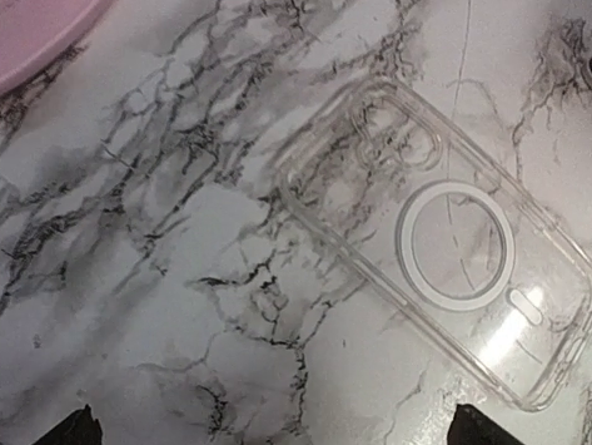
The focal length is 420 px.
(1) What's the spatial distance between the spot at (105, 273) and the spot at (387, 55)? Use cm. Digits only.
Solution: 16.2
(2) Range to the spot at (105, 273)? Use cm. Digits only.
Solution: 15.6
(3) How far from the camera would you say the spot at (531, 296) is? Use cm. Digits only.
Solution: 16.6
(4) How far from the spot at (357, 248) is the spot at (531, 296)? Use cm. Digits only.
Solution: 8.3
